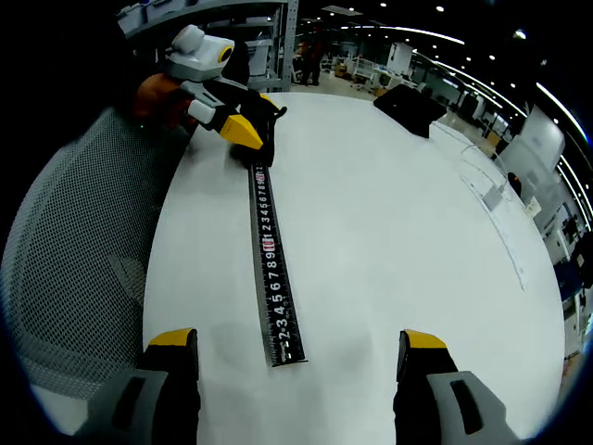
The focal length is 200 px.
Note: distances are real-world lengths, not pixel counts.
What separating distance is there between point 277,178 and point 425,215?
7.84 inches

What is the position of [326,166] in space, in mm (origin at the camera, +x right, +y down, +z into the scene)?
(39, -92, 251)

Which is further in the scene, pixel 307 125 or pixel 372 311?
pixel 307 125

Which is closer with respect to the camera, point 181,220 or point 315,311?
point 315,311

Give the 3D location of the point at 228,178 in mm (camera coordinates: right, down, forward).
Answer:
(-86, -70, 227)

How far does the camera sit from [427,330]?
142mm

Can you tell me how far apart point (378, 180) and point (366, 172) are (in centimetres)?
2.0

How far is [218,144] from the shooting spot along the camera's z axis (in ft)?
0.89

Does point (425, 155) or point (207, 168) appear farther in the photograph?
point (425, 155)

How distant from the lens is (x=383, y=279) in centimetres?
17.0

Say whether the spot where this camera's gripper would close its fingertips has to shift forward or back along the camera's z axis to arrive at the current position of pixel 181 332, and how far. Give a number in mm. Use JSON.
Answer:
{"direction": "back", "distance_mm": 42}

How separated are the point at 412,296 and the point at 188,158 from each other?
339 millimetres

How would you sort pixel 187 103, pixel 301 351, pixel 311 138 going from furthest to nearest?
pixel 311 138, pixel 187 103, pixel 301 351

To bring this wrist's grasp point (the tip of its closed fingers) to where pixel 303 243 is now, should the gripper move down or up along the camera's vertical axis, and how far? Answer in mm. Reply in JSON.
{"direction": "up", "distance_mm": 54}

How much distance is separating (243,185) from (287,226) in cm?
7.8

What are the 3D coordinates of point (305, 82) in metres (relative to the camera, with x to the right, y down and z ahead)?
(0.146, -2.912, 2.910)

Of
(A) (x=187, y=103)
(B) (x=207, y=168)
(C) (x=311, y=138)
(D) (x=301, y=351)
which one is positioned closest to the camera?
(D) (x=301, y=351)

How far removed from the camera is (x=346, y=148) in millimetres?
282

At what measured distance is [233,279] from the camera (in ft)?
0.53

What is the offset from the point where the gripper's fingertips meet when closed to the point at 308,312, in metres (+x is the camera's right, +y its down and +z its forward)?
(0.004, 0.001, 0.025)

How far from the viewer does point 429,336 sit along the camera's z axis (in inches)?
3.10

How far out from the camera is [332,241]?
18.9 centimetres

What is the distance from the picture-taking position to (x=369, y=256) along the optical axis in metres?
0.18

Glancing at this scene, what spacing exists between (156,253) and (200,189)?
3.70 inches

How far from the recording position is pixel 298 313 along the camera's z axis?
0.15m

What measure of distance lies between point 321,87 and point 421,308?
3.75 m

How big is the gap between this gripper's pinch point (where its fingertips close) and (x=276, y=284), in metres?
0.04
